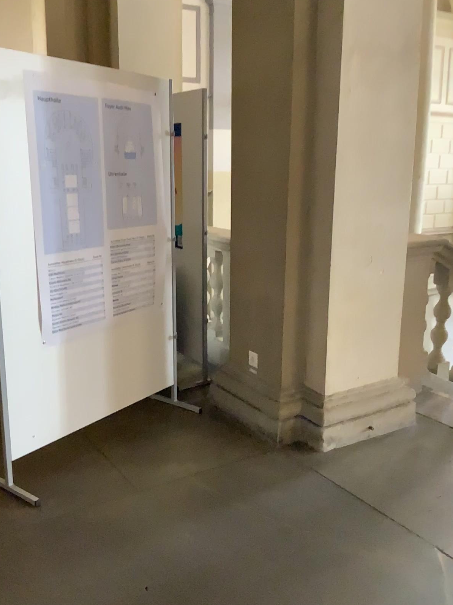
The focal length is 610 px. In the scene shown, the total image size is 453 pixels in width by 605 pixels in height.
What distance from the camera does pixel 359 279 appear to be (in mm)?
3234

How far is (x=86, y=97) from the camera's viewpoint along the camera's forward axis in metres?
2.87

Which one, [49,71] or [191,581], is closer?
[191,581]

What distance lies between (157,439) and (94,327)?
0.71 m

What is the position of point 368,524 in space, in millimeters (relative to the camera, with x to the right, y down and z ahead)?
(593, 929, 2546)

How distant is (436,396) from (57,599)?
2623 mm

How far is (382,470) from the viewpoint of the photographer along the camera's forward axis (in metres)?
2.99

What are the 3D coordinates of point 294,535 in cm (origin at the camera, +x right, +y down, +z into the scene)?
(27, 95, 246)

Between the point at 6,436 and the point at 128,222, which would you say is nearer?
the point at 6,436

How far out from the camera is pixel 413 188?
11.0 feet

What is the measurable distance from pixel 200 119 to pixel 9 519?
261 cm

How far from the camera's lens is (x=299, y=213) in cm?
314

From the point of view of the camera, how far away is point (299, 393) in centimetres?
327

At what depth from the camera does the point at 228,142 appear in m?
3.55

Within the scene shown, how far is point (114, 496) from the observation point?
2.75 m

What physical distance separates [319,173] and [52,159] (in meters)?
1.31

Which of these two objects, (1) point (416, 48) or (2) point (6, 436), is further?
(1) point (416, 48)

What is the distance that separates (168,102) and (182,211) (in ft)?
2.31

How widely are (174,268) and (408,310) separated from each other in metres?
1.57

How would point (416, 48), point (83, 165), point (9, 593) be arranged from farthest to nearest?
point (416, 48), point (83, 165), point (9, 593)

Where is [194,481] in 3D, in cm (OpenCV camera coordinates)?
(-15, 85, 288)

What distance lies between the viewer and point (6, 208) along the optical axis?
8.61 ft

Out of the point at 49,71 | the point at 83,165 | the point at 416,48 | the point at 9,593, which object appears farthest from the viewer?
the point at 416,48
